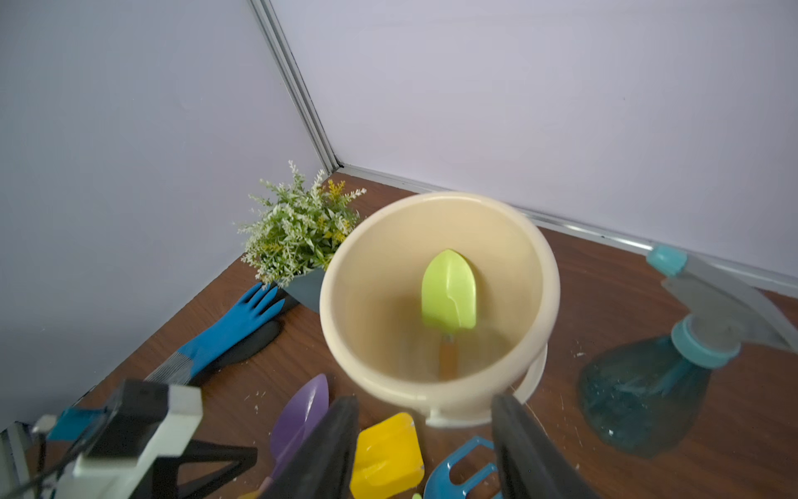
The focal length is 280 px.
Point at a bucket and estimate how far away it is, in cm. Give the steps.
Location: (511, 288)
Endpoints: (324, 279), (550, 333)
Apparent span = sqrt((550 - 324)^2 + (333 - 279)^2) = 232 px
Actual span: about 21.8 cm
Depth = focal length * actual span / apparent span = 280 * 21.8 / 232 = 26.3 cm
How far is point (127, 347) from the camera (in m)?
0.526
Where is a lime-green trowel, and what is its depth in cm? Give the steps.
Location: (447, 283)
Endpoints: (422, 314), (476, 314)
Apparent span = 476 - 422 = 54 px
Actual span: about 7.1 cm
Depth = focal length * actual span / apparent span = 280 * 7.1 / 54 = 36.8 cm
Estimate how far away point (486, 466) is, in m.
0.318
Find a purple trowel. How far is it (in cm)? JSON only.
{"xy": [306, 408], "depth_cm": 38.5}
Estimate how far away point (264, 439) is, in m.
0.377
